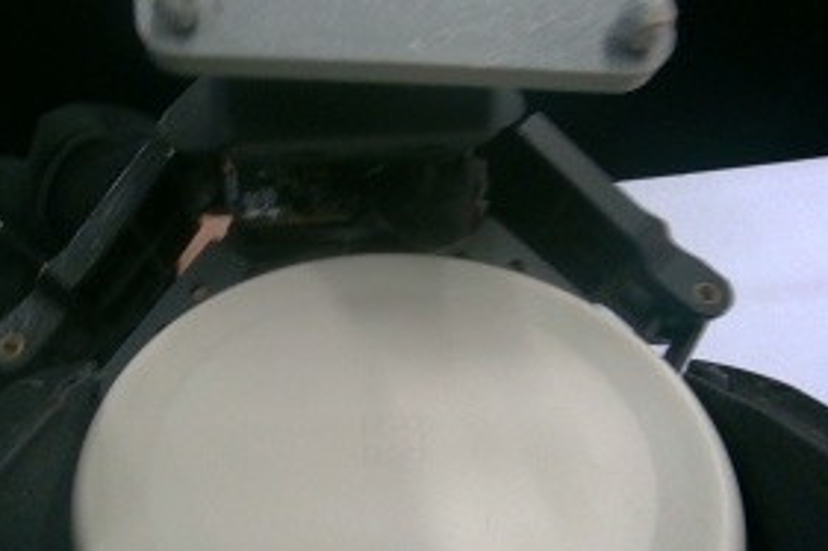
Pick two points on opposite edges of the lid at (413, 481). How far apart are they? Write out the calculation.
Actual span ≈ 7.2 cm
Opposite edges: (78, 481), (732, 481)
Span in pixels = 732 − 78 = 654 px
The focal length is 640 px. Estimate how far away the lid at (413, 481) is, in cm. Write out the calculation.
Depth = focal length × actual span ÷ span in pixels = 640 × 7.2 ÷ 654 = 7.0 cm
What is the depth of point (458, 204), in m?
0.118
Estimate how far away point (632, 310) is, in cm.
12.2
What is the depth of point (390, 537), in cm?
6.7
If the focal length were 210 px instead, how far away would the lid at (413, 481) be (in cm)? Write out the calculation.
Depth = focal length × actual span ÷ span in pixels = 210 × 7.2 ÷ 654 = 2.3 cm
